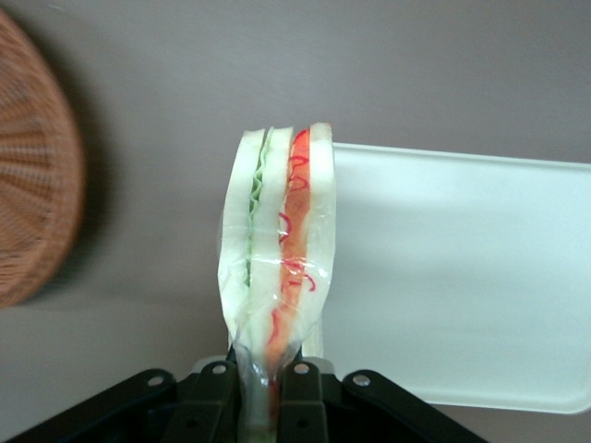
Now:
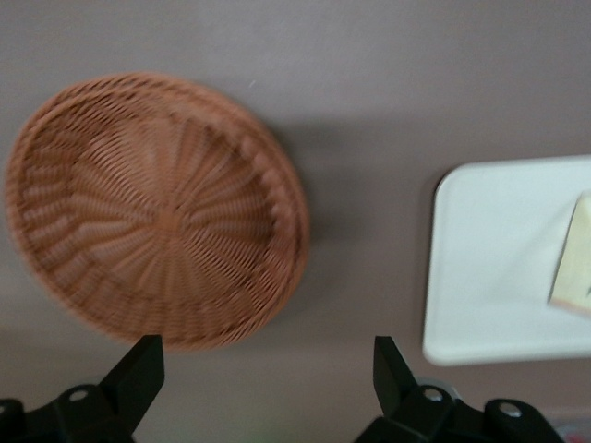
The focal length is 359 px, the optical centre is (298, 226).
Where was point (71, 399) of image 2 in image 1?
on the gripper
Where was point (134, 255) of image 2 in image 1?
out of view
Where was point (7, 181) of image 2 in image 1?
out of view
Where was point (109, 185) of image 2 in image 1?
out of view
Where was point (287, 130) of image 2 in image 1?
[89, 68]
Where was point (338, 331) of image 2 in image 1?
[147, 331]
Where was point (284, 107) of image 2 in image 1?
[86, 40]
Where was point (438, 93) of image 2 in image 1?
[261, 50]
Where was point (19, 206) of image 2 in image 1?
out of view
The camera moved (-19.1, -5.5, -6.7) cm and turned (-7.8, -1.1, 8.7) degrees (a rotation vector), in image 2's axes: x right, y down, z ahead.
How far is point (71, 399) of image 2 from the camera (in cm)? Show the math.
Match in image 1: it moves with the camera, so can't triangulate
Depth by eye ≈ 10.2 cm
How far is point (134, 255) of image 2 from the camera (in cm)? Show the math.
Match in image 1: out of view, so can't triangulate
Depth by eye ≈ 40.6 cm
